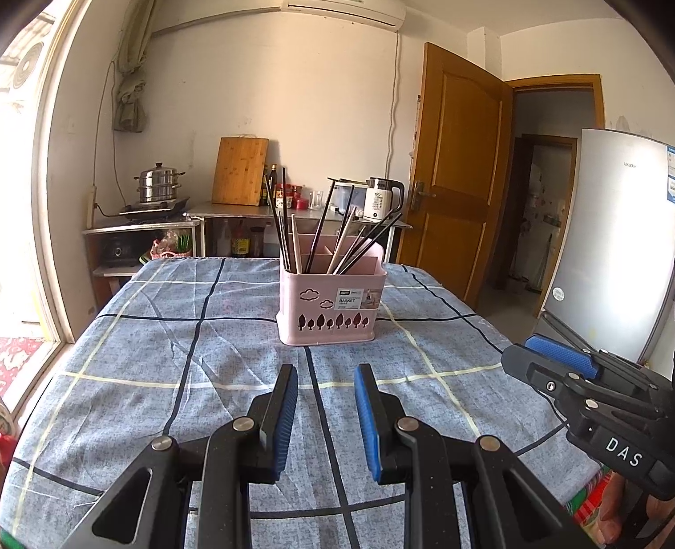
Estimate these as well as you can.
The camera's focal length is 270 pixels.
By what amount is pixel <230, 110> deeper than pixel <347, 279>?
=> 1.062 m
From the camera's point of view, is pixel <394, 490> more than 0.34 m away?
=> no
Please tell me the depth of pixel <511, 425> as seen from the camera.
=> 0.255 m
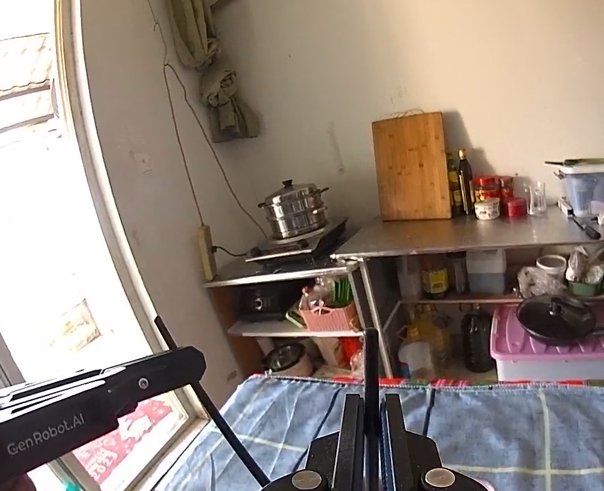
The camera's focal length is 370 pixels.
By what amount is pixel <71, 357> deeper than pixel <375, 93>?
=> 1.868 m
From the camera's point of view, is pixel <523, 47> more than 2 m away?
=> no
Please tell me the depth of pixel <403, 202> as seen from the camera.
=> 1.516 m
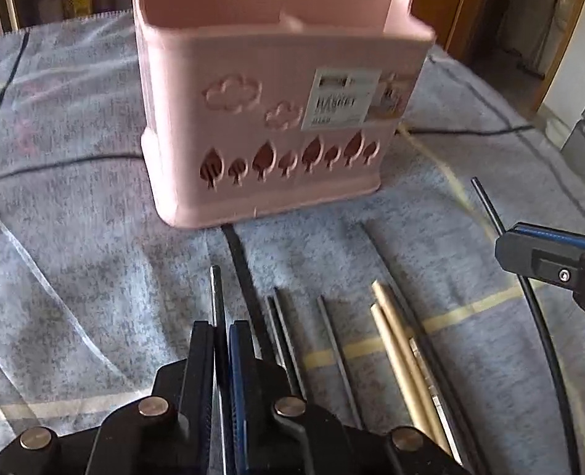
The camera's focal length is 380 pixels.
By what amount is pixel <37, 162> deeper than pixel <421, 37>?
=> 0.040 m
From the camera's point of view, is pixel <36, 445> more than 0.02 m away?
=> yes
Please tell me the depth of pixel <463, 461> as seen from the camera.
=> 0.145 m
